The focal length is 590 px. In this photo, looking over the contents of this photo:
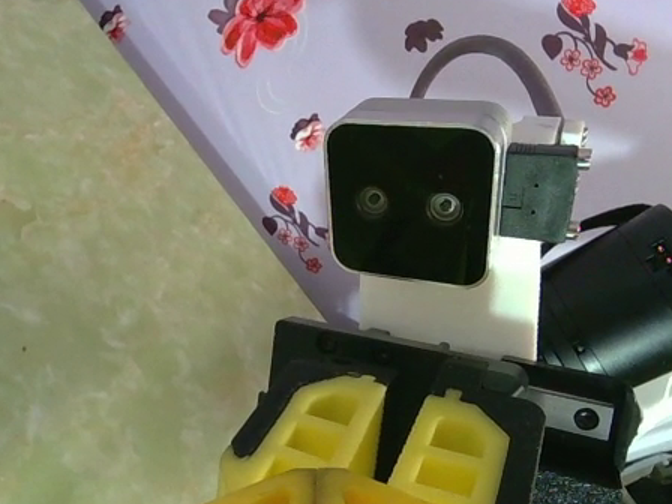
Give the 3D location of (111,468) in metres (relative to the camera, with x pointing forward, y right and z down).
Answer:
(0.356, -0.140, 0.136)

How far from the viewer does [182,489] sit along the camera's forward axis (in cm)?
39.0

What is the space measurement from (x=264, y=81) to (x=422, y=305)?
58.0cm

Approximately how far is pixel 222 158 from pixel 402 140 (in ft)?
2.049

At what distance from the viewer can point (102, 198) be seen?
1.620 feet

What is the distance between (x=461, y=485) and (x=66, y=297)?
1.186ft

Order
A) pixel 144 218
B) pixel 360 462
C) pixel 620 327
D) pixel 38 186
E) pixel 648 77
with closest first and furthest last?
pixel 360 462
pixel 620 327
pixel 38 186
pixel 144 218
pixel 648 77

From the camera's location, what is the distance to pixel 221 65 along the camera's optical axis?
2.305 feet

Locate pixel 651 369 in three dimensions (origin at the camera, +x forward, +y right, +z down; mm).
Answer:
(210, 111, 42)

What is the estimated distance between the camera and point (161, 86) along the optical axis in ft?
2.365

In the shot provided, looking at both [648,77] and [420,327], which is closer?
[420,327]

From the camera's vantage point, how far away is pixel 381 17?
64.7 cm

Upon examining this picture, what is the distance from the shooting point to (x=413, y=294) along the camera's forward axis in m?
0.168

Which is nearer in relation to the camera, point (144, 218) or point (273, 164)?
point (144, 218)

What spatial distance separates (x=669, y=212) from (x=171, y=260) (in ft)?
1.329

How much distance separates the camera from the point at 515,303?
15.7 centimetres

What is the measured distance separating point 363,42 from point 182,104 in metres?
0.236

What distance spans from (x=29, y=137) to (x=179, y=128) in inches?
9.85

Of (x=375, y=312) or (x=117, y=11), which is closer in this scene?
(x=375, y=312)

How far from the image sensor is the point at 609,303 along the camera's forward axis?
0.209 meters

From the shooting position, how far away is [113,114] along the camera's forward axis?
577mm

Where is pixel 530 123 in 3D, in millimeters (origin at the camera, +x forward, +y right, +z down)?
(140, 45, -30)

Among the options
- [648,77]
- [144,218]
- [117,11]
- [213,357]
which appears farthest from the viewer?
[117,11]
